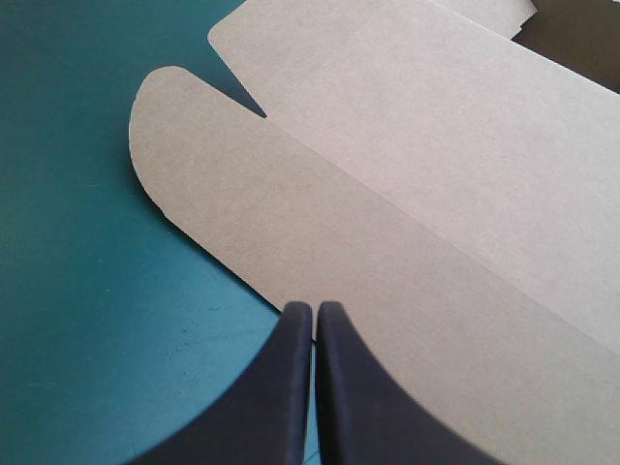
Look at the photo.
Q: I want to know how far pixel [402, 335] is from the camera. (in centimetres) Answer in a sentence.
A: The distance from the camera to pixel [402, 335] is 27.6 centimetres.
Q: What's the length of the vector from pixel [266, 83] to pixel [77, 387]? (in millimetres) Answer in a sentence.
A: The segment joining pixel [266, 83] and pixel [77, 387] has a length of 243 millimetres.
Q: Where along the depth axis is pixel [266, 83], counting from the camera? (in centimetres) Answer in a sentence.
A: The depth of pixel [266, 83] is 37.4 centimetres.
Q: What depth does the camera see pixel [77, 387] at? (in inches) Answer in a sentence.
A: Pixel [77, 387] sits 9.6 inches from the camera.
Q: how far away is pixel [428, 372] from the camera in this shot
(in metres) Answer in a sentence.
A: The depth of pixel [428, 372] is 0.267 metres.
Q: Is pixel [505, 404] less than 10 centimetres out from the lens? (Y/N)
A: N
